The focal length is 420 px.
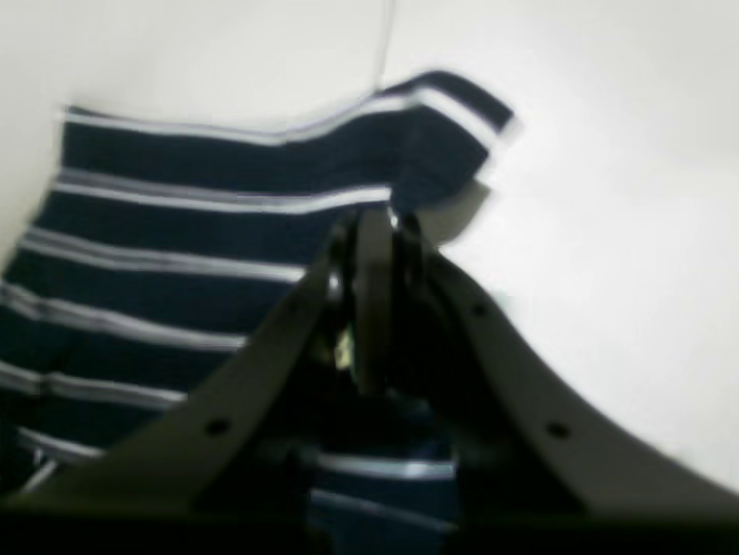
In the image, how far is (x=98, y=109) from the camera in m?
0.18

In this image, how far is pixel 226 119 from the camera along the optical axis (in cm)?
16.8

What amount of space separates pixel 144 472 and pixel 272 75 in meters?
0.15

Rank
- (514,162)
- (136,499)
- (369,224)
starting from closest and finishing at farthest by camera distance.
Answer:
1. (136,499)
2. (369,224)
3. (514,162)

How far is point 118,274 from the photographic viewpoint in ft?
0.54

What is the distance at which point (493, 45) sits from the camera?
14.8cm

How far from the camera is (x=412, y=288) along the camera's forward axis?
0.09 metres

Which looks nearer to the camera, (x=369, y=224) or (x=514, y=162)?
(x=369, y=224)

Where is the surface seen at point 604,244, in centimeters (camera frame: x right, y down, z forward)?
(8.0, -1.1, 14.0)

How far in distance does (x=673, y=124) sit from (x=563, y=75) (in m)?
0.04

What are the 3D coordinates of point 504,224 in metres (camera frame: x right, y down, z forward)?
(0.048, -0.019, 0.148)

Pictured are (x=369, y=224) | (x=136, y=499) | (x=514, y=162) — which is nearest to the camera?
(x=136, y=499)

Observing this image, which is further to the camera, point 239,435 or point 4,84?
point 4,84

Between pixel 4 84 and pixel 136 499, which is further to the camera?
pixel 4 84

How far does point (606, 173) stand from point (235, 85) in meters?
0.14

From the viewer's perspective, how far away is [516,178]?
147 mm

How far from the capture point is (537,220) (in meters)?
0.14

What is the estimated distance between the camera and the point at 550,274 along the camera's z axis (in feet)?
0.48

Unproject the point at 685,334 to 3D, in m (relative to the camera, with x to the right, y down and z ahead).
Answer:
(0.106, 0.019, 0.136)

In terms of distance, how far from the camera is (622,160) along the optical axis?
5.40 inches

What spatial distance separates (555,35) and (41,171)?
216 mm

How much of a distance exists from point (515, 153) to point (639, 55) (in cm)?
5.0

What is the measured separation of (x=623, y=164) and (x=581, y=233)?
0.03 meters
